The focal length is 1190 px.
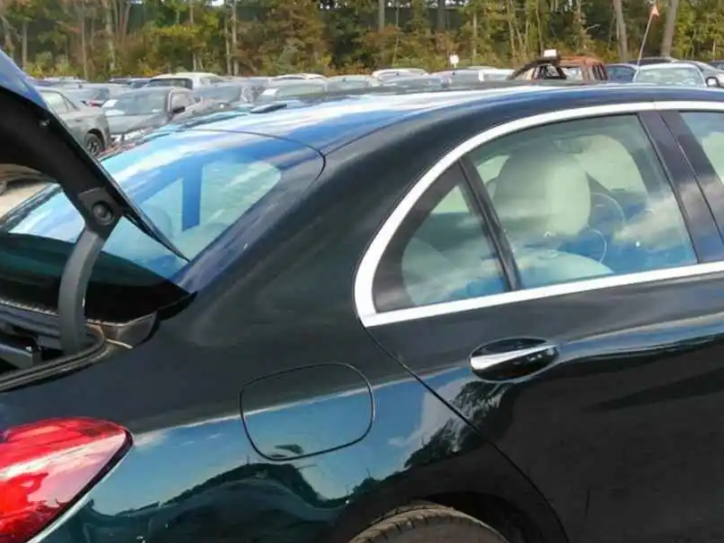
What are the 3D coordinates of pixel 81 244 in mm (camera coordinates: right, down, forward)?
(-574, -52, 2480)

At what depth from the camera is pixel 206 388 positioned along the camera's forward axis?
2348mm

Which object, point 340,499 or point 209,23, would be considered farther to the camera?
point 209,23

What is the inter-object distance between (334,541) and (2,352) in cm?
94

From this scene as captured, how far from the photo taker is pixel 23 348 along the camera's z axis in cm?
278

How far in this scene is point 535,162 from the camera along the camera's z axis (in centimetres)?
307

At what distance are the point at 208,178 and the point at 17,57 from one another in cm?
5852

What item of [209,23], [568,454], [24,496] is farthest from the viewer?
[209,23]

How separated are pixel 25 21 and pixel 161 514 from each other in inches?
2434

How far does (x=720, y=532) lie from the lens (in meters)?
3.11

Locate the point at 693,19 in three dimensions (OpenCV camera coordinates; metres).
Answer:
(19.79, -14.91, 73.13)

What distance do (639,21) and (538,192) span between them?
7443 centimetres

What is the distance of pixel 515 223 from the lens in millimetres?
2950

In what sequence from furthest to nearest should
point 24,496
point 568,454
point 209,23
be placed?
point 209,23 > point 568,454 > point 24,496

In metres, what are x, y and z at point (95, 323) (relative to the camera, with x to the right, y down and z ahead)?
(-0.56, 0.11, 2.53)

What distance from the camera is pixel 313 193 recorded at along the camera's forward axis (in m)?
2.71

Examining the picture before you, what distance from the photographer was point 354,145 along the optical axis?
2898 mm

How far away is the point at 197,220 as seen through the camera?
111 inches

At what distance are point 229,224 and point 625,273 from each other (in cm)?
102

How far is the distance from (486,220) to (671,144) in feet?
2.27

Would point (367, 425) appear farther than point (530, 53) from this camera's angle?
No

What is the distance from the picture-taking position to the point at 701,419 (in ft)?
9.87

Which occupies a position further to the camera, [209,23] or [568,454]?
[209,23]
